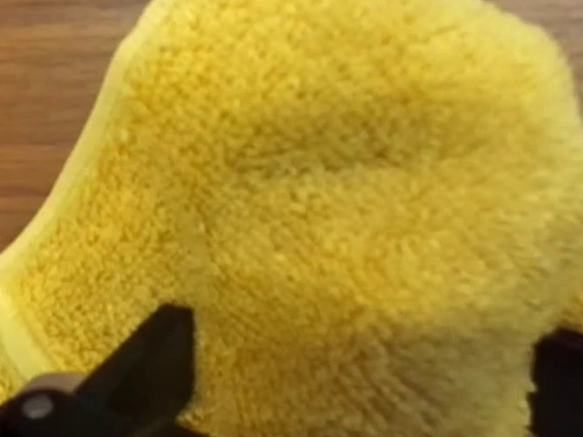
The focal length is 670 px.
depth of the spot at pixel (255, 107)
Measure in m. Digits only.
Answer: 0.138
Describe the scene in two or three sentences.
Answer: A fuzzy yellow cloth fills most of the view, lying on a brown wood-grain surface. Dark gripper jaws show at the lower left and lower right edges. The image is somewhat blurry.
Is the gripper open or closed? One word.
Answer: Open
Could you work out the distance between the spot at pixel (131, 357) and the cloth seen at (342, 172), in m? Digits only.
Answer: 0.057
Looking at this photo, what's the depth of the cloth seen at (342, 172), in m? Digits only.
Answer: 0.142
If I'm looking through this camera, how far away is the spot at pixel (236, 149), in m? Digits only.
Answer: 0.140
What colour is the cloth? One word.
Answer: Yellow
